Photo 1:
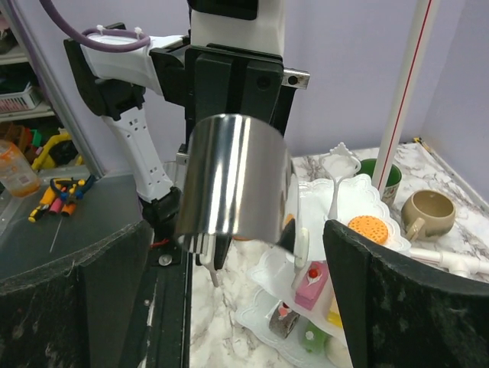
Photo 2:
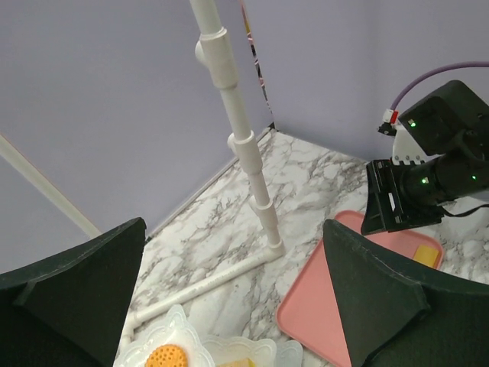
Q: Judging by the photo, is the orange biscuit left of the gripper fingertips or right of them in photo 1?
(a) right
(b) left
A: (a) right
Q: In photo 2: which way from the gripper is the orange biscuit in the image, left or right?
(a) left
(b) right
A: (a) left
